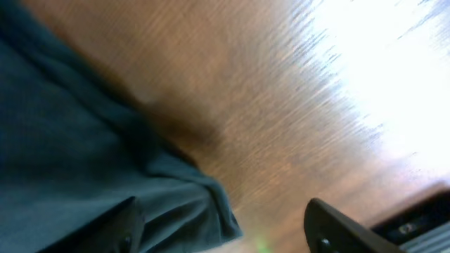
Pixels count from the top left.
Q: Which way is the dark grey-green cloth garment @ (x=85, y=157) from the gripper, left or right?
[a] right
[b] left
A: [b] left
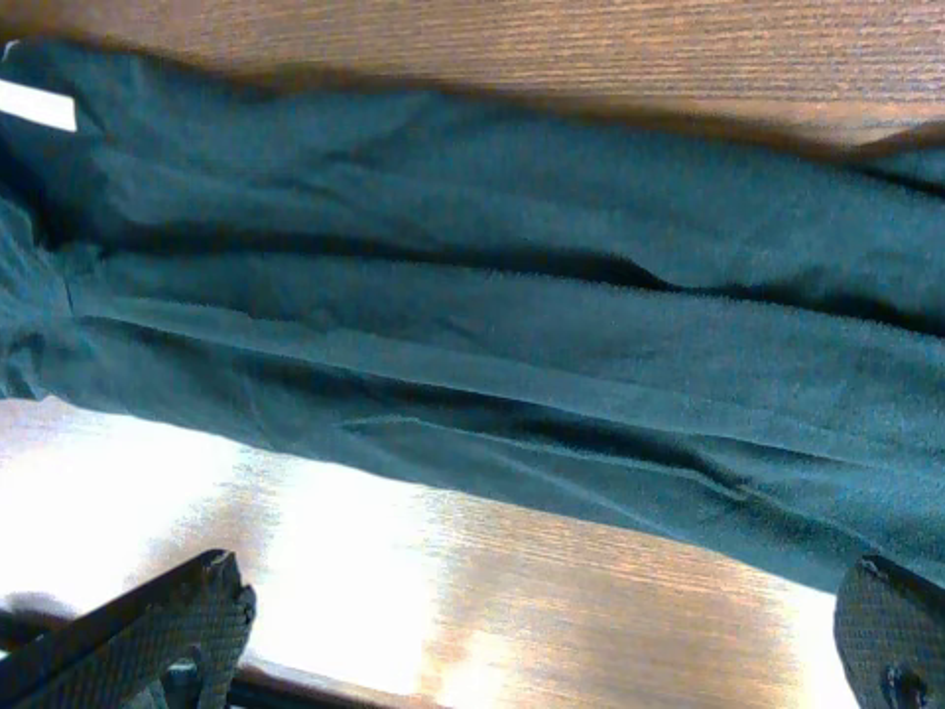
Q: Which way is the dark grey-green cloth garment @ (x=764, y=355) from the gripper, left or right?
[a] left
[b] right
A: [b] right
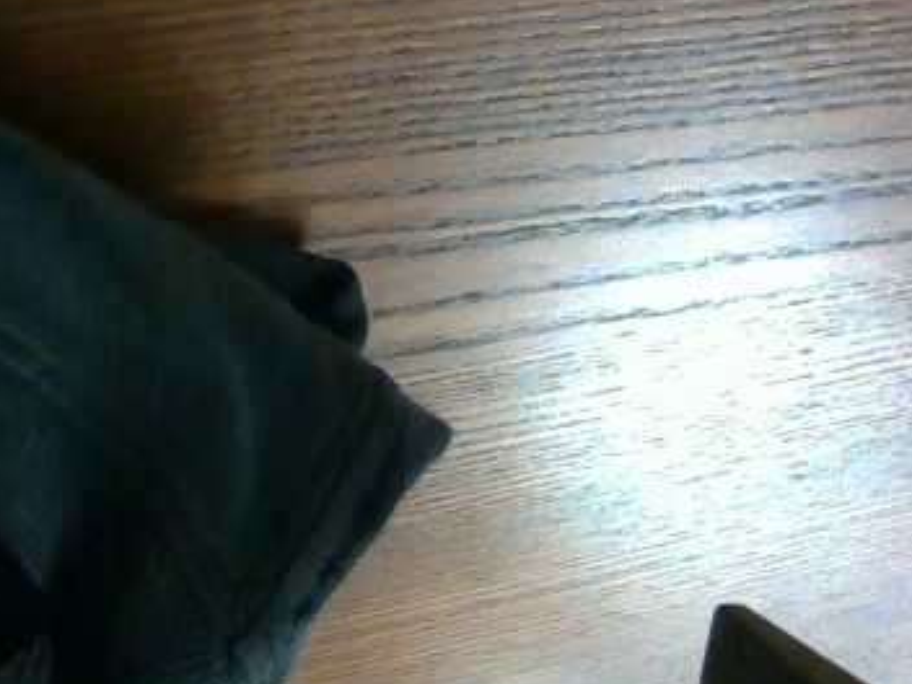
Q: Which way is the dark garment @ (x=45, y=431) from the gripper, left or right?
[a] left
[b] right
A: [a] left
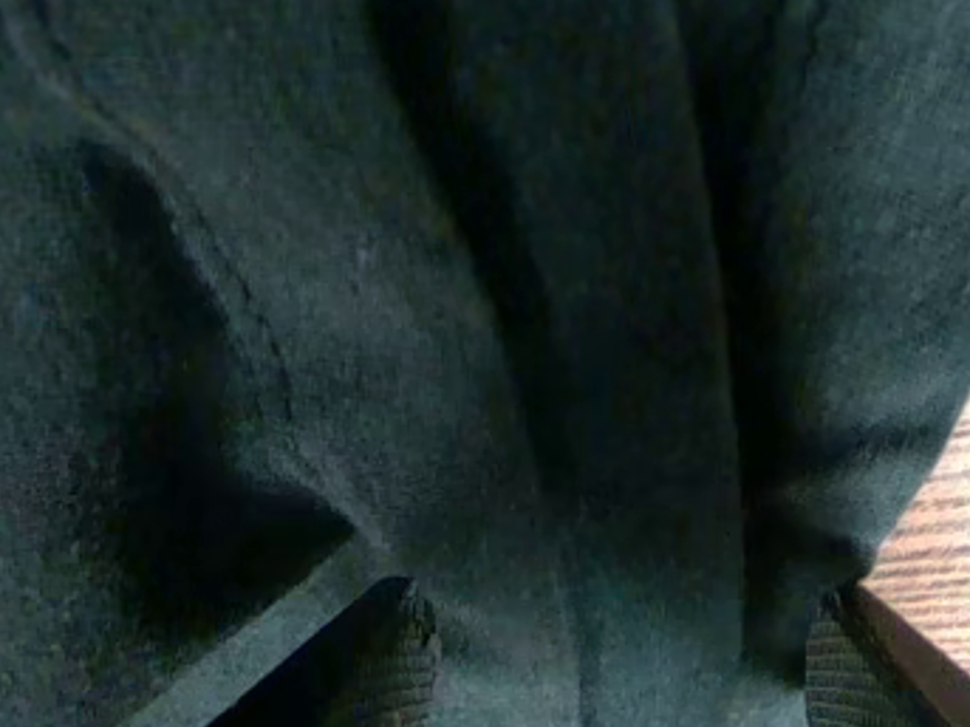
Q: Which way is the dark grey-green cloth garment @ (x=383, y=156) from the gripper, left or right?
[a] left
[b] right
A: [a] left
